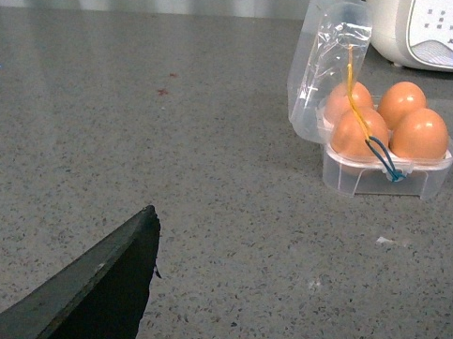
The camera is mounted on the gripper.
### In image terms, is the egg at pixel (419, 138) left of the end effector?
no

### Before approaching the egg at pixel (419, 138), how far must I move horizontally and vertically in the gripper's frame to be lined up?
right by 92 mm / down by 62 mm

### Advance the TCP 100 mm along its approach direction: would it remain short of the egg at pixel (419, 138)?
yes

